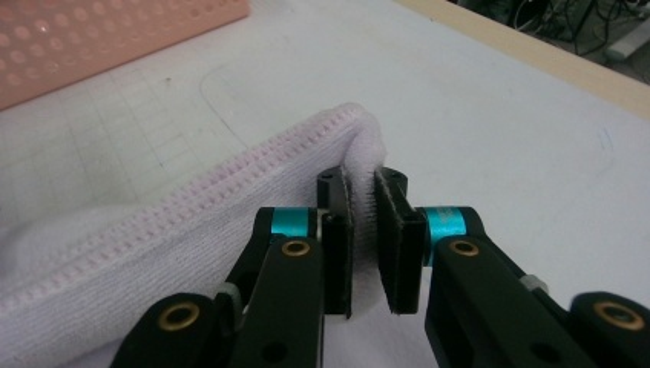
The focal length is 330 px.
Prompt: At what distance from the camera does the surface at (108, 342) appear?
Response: 12.6 cm.

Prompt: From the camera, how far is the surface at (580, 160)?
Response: 21.2 cm.

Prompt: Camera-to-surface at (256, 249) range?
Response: 7.8 cm.

